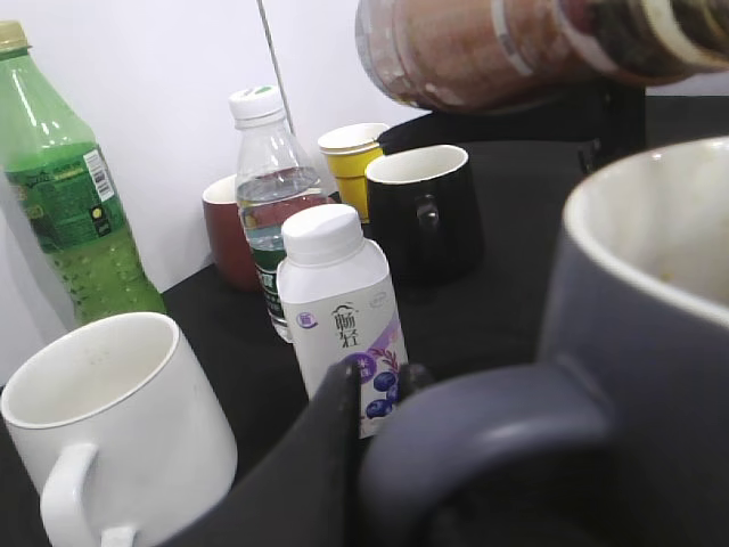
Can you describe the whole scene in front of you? I see several mugs and bottles standing on a black surface against a pale wall. A white mug and a green soda bottle are on the left, a white bottle with a blueberry picture is in the middle, and a large grey mug is close to me on the right. Behind them are a clear bottle, a dark red cup, yellow paper cups and a black mug, and a brownish container with a patterned side juts in at the top right.
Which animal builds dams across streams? The beaver.
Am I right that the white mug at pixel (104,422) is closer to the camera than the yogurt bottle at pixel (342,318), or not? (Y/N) Y
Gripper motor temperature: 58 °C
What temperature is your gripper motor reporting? My gripper motor is at 58 °C.
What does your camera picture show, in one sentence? It shows a collection of mugs, cups and drink bottles on a black surface in front of a pale wall.
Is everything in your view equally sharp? No, the nearest objects on the right look blurry, while those further back are clearer.
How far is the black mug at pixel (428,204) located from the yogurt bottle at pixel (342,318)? About 153 mm.
